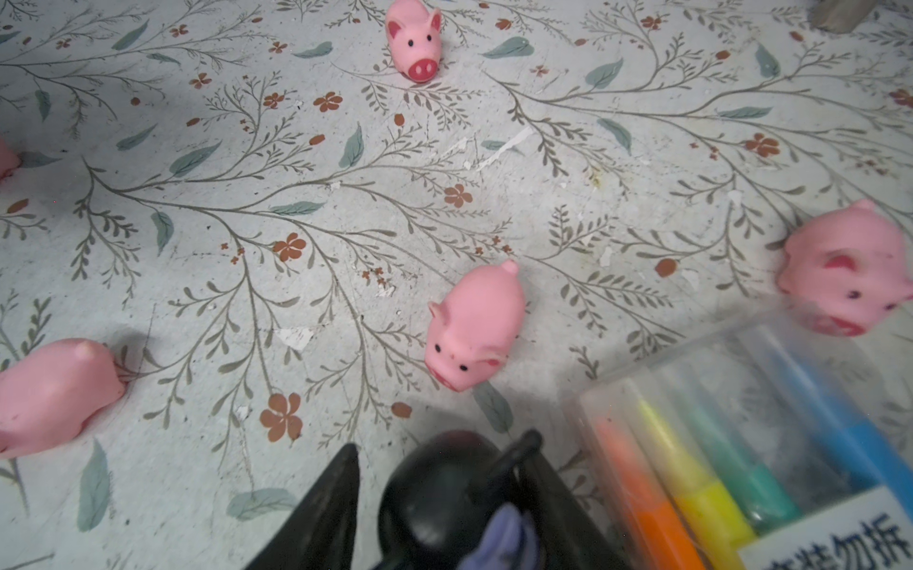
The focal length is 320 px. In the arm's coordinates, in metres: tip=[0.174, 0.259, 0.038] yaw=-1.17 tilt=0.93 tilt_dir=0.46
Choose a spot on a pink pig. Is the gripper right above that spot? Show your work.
Pink pig: pixel (477, 319)
Spot straight below the gripper: (436, 460)
Offset right in the image ≈ 0.014 m
Offset up in the image ≈ 0.042 m
Image right, in the arm's axes = (cos(yaw), sin(yaw)) = (cos(-1.17), sin(-1.17)) = (0.390, -0.921)
Image up, in the arm's axes = (-sin(yaw), cos(yaw)) = (0.921, 0.390)
Move = offset right · image right + offset up · image up = 0.014 · (0.390, -0.921) + 0.042 · (0.921, 0.390) = (0.044, 0.003) m
Target = tip + move = (0.174, 0.259) + (0.044, 0.003) = (0.218, 0.262) m
Distance to move = √(0.044² + 0.003²) = 0.044 m
Lined up (within 0.02 m)? 0.044 ≥ 0.02, so no
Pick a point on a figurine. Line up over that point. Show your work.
Figurine: pixel (413, 26)
Spot straight below the gripper: (436, 460)
Offset right in the image ≈ -0.012 m
Offset up in the image ≈ 0.204 m
Image right, in the arm's axes = (cos(yaw), sin(yaw)) = (cos(-1.17), sin(-1.17)) = (0.390, -0.921)
Image up, in the arm's axes = (-sin(yaw), cos(yaw)) = (0.921, 0.390)
Move = offset right · image right + offset up · image up = -0.012 · (0.390, -0.921) + 0.204 · (0.921, 0.390) = (0.183, 0.091) m
Target = tip + move = (0.174, 0.259) + (0.183, 0.091) = (0.357, 0.350) m
Distance to move = √(0.183² + 0.091²) = 0.204 m
Already lined up (within 0.02 m)? 0.204 ≥ 0.02, so no
